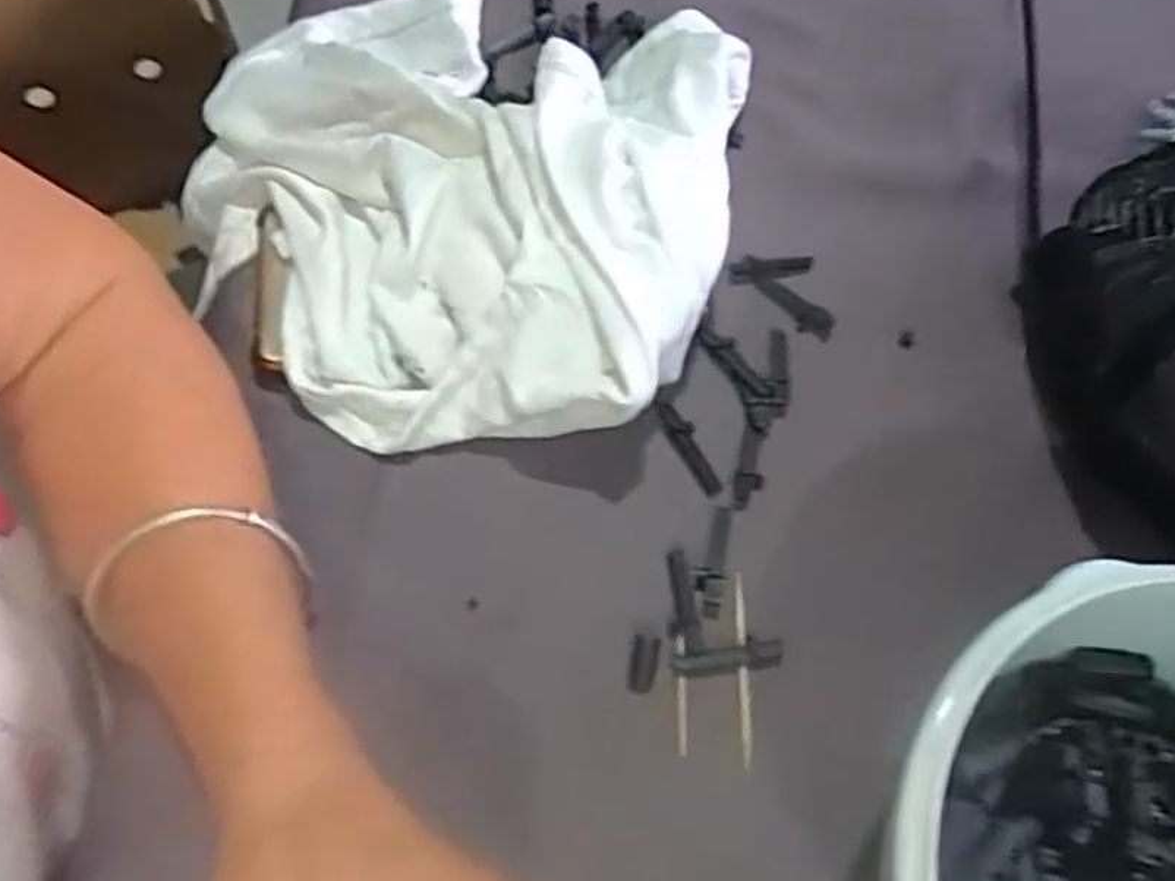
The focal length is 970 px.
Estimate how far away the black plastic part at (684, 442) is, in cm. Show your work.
Edges: (658, 399), (720, 494)
Physical size ≈ 4.1 cm
Size in pixels = √((720 - 658)² + (494 - 399)²) = 113 px
Depth = focal length · physical size / size in pixels = 970 · 4.1 / 113 = 35.2 cm
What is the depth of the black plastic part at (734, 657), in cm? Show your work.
Edges: (670, 668), (784, 649)
Physical size ≈ 3.7 cm
Size in pixels = √((784 - 670)² + (668 - 649)²) = 116 px
Depth = focal length · physical size / size in pixels = 970 · 3.7 / 116 = 30.9 cm
